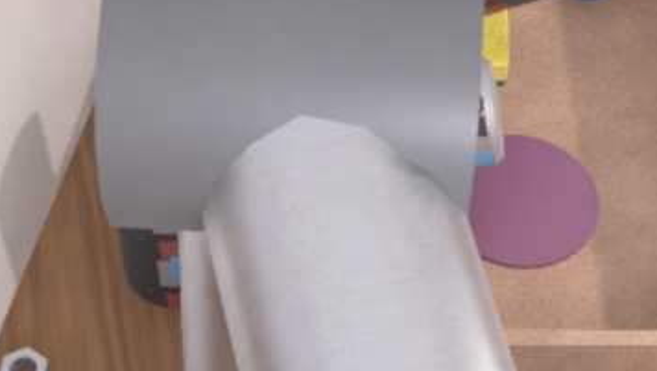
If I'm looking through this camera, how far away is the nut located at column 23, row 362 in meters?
0.808

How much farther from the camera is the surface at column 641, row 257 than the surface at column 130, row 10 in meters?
0.479

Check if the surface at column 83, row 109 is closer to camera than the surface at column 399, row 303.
No

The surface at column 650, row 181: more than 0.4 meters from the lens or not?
Yes

